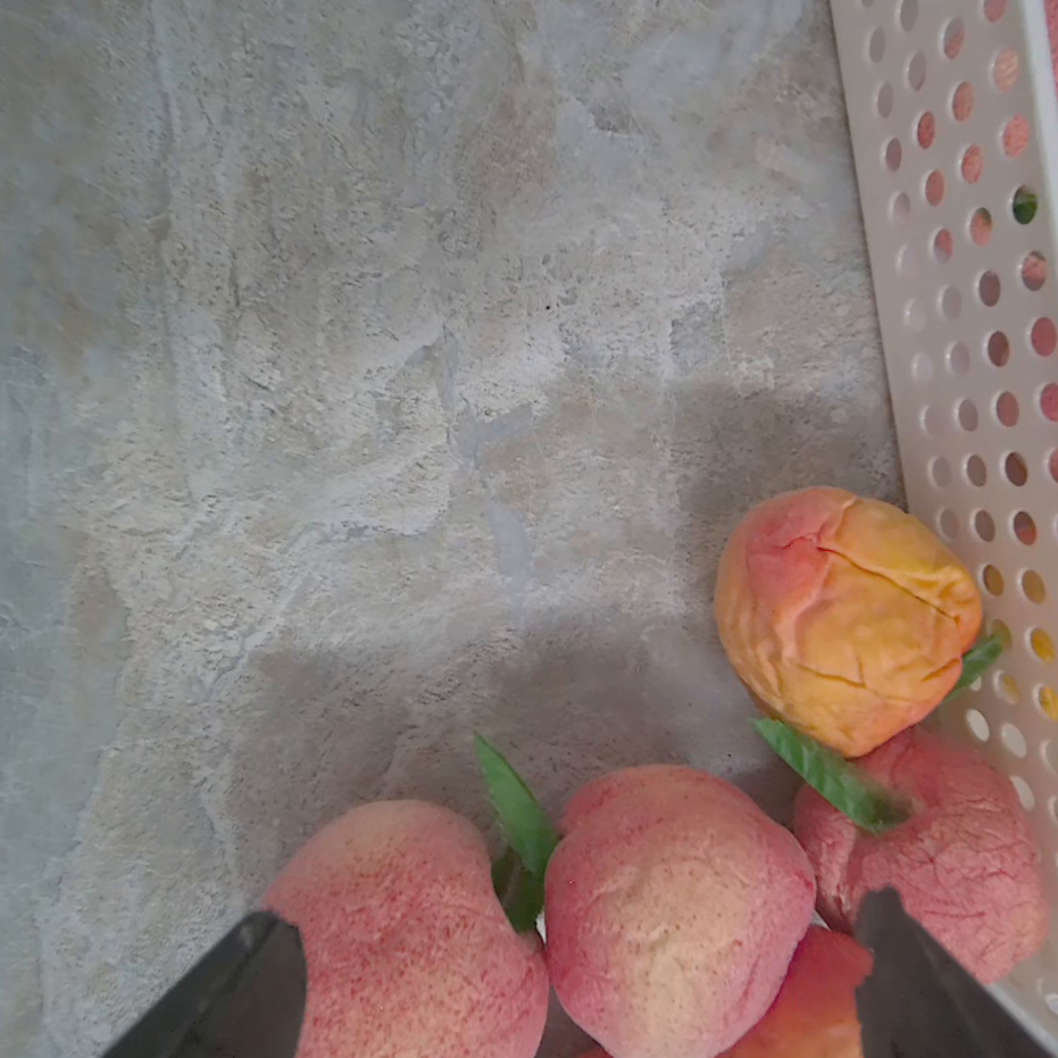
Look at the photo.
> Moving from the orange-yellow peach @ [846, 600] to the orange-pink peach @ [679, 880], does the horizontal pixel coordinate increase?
No.
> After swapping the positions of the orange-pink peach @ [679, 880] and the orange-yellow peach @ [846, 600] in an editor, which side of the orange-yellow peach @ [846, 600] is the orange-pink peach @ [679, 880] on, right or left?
Right.
